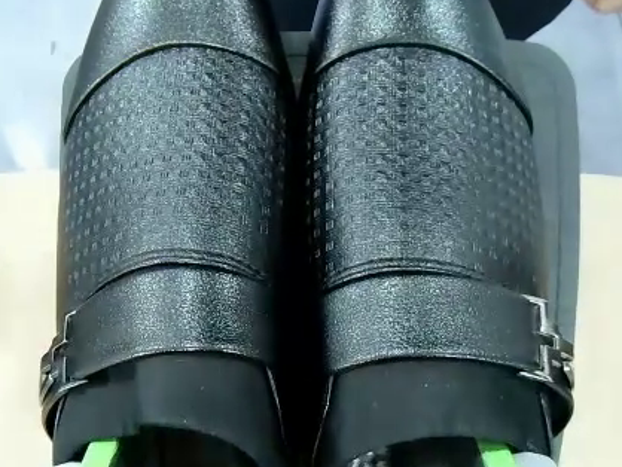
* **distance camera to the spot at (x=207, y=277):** 12 centimetres
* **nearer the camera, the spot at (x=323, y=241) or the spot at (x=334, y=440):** the spot at (x=334, y=440)
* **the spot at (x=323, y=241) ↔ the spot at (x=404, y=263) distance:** 2 centimetres
